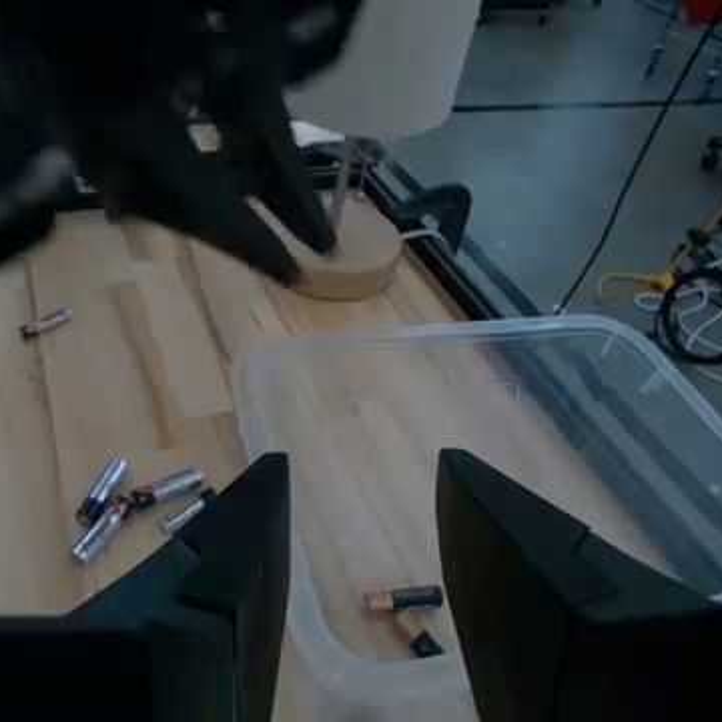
How much should the end effector move right or left, up or down, and forward or back to get to the black-and-silver battery located at (105,488)? A rough figure will do.
Answer: left 0.13 m, down 0.17 m, forward 0.28 m
